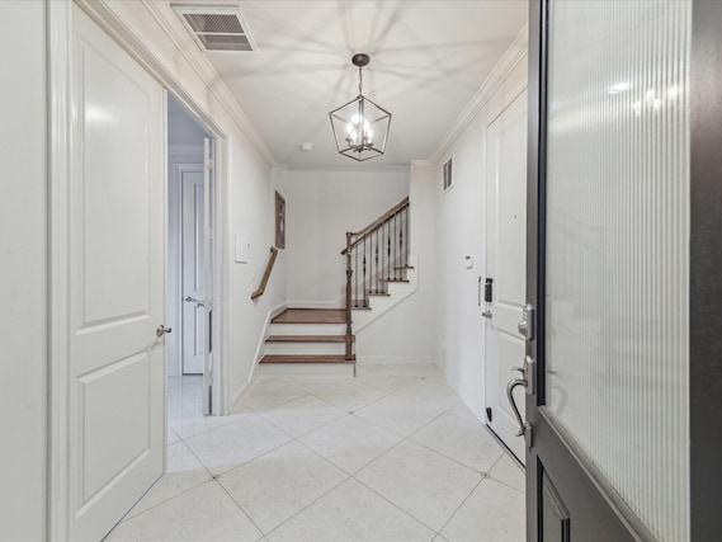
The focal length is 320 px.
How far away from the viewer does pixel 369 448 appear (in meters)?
2.14

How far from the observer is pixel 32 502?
3.43ft

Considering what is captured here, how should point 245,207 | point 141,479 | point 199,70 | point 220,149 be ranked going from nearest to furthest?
point 141,479, point 199,70, point 220,149, point 245,207

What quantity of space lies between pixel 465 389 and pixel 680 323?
2758 millimetres

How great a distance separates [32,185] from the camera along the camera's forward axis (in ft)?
3.41

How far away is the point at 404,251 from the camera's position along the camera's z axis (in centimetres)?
463

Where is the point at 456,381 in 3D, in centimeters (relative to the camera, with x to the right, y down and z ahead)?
(92, 107, 316)

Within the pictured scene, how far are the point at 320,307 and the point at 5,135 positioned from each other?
158 inches

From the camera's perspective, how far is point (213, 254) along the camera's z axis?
2.58 m

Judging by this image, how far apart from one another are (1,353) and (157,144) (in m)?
1.25

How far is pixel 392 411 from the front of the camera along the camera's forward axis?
106 inches

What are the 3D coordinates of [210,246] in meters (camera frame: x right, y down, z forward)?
(-1.21, -0.20, 2.58)

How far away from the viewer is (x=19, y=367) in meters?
1.01

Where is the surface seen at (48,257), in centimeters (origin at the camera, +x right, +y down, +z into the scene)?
(-108, -5, 110)

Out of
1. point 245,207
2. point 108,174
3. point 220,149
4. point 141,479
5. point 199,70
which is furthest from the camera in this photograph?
point 245,207

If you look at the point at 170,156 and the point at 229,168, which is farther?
the point at 170,156

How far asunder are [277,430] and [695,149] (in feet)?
8.45

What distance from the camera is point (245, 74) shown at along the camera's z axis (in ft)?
7.33

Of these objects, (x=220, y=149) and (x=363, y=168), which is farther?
(x=363, y=168)

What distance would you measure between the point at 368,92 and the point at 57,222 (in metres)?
2.13

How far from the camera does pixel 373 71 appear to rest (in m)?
2.21

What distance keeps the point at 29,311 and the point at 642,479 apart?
1.60 metres
